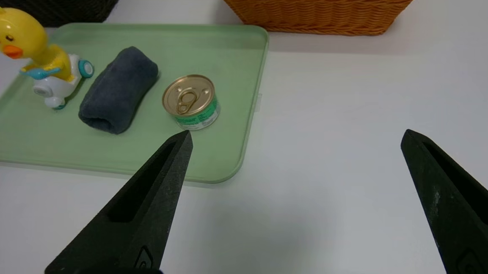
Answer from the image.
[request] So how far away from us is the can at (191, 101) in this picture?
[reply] Approximately 32.8 cm.
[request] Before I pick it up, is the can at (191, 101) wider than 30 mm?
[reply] Yes.
